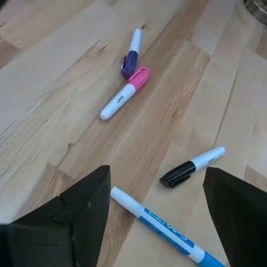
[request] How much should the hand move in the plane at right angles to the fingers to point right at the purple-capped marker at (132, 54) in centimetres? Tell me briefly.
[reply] Roughly 1.7 centimeters left and 4.9 centimeters up.
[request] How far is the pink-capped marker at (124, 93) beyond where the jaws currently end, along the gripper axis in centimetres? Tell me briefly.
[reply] Approximately 14.6 centimeters.
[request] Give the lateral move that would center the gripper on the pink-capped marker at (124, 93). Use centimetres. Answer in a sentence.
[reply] That's 2.4 centimeters left.
